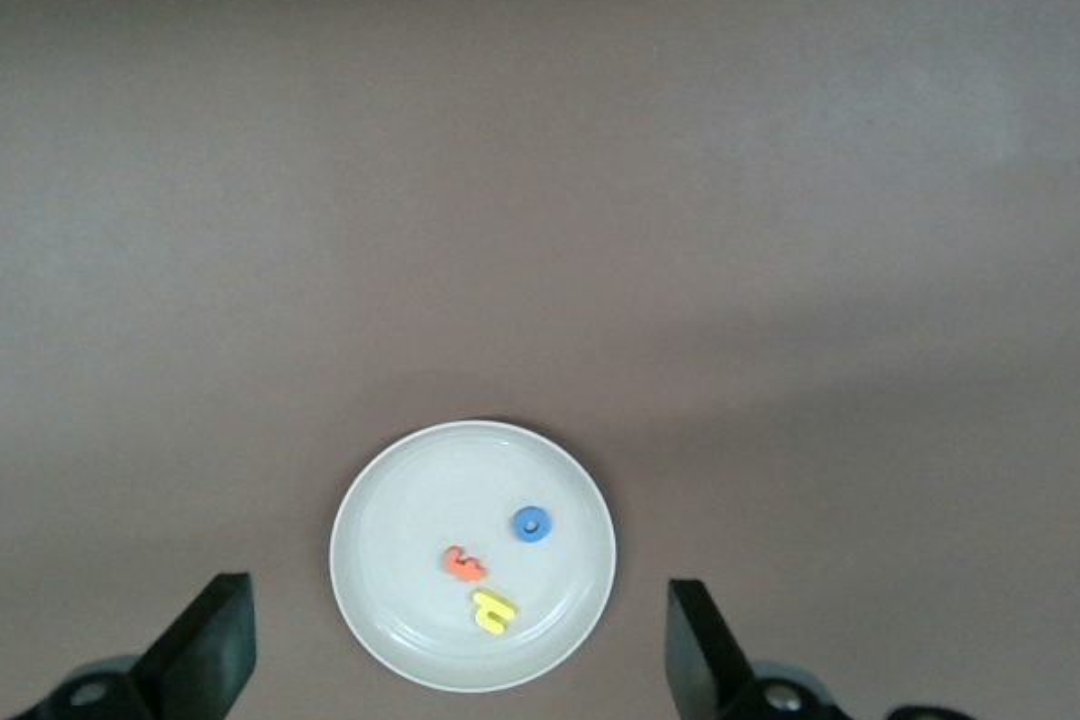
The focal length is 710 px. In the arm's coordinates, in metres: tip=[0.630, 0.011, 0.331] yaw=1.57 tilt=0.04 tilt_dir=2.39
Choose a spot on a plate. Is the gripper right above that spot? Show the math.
Plate: at (469, 590)
Where the gripper would land: (479, 382)
Offset right in the picture ≈ -0.010 m
Offset up in the picture ≈ -0.153 m
Picture right, in the arm's axes = (cos(yaw), sin(yaw)) = (cos(1.57), sin(1.57)) = (0.001, 1.000)
Picture up, in the arm's axes = (-sin(yaw), cos(yaw)) = (-1.000, 0.001)
Move = offset right × picture right + offset up × picture up = -0.010 × (0.001, 1.000) + (-0.153) × (-1.000, 0.001) = (0.153, -0.010) m
Goal = tip + move = (0.630, 0.011) + (0.153, -0.010) = (0.783, 0.001) m
Length of the move = √(0.153² + (-0.010)²) = 0.153 m
Lined up (within 0.02 m)? 0.153 ≥ 0.02, so no
